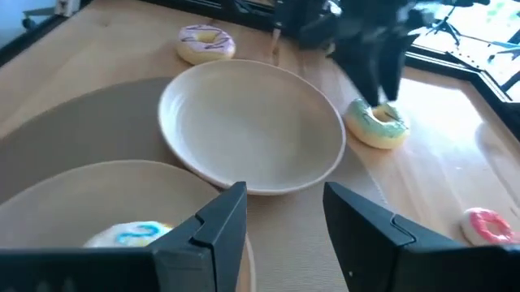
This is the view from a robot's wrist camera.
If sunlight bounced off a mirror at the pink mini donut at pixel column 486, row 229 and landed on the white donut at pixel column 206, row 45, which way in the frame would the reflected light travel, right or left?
left

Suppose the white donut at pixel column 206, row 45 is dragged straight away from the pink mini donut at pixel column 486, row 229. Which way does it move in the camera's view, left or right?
left

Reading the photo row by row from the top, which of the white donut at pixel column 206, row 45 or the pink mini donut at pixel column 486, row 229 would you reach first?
the white donut

